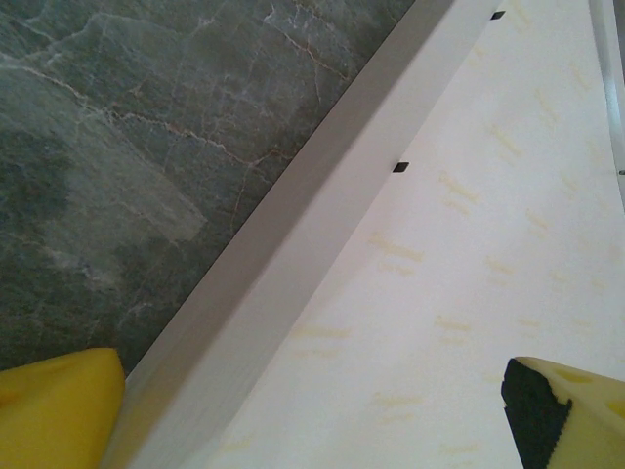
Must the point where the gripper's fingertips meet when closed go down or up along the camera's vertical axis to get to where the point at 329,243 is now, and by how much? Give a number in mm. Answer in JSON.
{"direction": "up", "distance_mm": 32}

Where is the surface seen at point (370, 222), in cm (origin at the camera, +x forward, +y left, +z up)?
(13.7, -2.2, 0.5)

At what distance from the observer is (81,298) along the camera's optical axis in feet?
0.308

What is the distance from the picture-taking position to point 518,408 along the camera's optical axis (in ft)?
0.285

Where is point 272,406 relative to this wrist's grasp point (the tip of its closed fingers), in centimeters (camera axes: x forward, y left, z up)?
(2.6, 1.2, -1.9)

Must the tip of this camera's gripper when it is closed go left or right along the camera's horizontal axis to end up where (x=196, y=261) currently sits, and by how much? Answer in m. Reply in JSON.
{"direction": "left", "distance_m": 0.033}

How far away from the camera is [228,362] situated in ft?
0.312

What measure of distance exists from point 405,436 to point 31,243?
0.514 feet

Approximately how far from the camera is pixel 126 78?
9.4cm

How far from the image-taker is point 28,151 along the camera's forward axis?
0.084 m

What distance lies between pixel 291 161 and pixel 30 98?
7.1 centimetres

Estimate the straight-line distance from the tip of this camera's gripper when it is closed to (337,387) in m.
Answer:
0.048

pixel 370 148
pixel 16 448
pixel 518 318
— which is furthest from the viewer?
pixel 518 318

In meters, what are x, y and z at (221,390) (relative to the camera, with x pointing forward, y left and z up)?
(0.094, 0.021, -0.038)

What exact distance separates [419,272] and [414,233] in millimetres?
17

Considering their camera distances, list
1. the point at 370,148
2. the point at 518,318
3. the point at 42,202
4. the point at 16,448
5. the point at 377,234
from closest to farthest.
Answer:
the point at 16,448, the point at 42,202, the point at 370,148, the point at 377,234, the point at 518,318

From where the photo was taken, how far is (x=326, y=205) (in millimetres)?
109

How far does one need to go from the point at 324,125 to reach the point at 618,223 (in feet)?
1.036

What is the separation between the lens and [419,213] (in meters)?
0.153

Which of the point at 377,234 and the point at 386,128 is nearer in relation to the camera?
the point at 386,128

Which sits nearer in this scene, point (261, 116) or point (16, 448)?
point (16, 448)

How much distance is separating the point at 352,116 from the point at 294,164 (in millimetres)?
24

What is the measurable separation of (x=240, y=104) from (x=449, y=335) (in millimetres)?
136

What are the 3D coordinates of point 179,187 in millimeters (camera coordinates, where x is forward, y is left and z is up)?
(106, 35, 13)

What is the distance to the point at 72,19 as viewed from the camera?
0.086 metres

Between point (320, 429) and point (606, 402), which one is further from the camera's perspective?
point (320, 429)

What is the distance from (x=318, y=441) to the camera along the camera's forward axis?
13.4 centimetres
